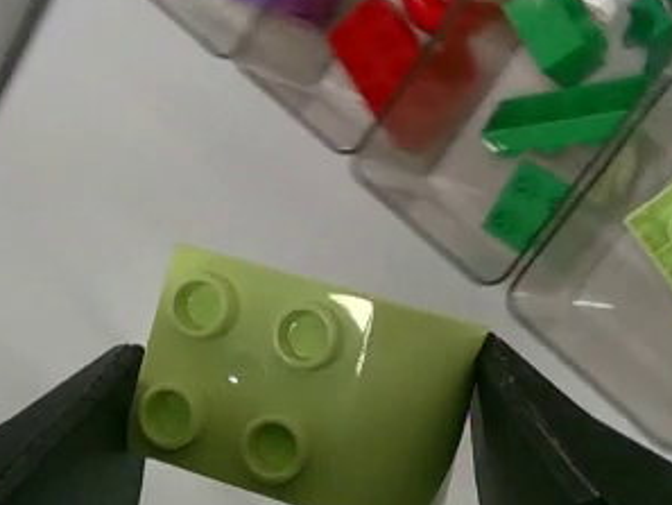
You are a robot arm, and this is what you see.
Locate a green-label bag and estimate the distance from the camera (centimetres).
Not in this picture
How far does the camera sit from pixel x=44, y=309 (centimetres)? No need to be exact.
53 cm
